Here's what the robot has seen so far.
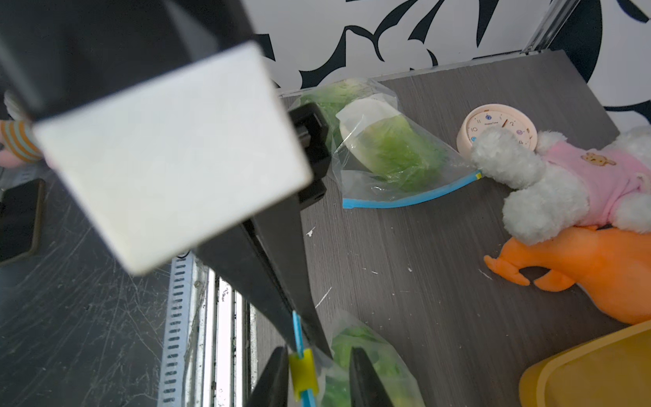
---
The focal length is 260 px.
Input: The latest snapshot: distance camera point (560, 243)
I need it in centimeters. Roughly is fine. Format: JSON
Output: {"result_cm": 36}
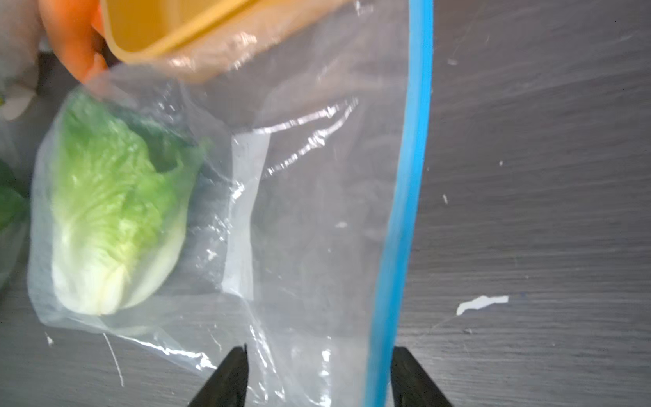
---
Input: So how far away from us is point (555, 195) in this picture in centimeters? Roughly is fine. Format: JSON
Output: {"result_cm": 16}
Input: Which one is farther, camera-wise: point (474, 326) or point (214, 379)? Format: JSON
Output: {"result": "point (474, 326)"}
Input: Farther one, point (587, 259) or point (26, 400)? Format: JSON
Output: {"result": "point (26, 400)"}
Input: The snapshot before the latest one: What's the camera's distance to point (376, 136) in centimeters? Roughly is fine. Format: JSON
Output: {"result_cm": 39}
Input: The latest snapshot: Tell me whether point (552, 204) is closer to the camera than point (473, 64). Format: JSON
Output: {"result": true}
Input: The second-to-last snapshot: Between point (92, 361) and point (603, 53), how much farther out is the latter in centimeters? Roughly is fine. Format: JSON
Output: {"result_cm": 10}
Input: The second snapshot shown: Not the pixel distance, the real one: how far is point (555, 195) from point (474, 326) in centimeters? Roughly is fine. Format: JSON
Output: {"result_cm": 9}
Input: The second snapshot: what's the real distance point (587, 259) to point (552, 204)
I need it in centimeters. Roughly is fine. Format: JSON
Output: {"result_cm": 3}
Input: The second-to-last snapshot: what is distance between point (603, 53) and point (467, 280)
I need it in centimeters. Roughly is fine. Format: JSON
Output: {"result_cm": 50}
